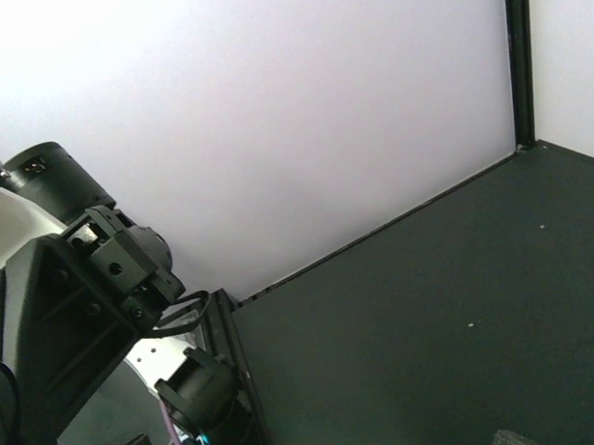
Q1. Which of the spot at pixel [3, 123] or the spot at pixel [413, 53] is the shorter distance from the camera?
A1. the spot at pixel [3, 123]

Q2. In terms of distance from the camera, by what margin does the spot at pixel [203, 116] exceed the spot at pixel [9, 243]?
A2. approximately 45.2cm

Q3. please estimate depth for the spot at pixel [4, 343]
A3. approximately 16.1cm

Q4. At what distance from the camera does the spot at pixel [429, 357] appear?
A4. approximately 55.1cm

Q5. Find the distance between the spot at pixel [493, 13] and the camera.
A5. approximately 75.5cm

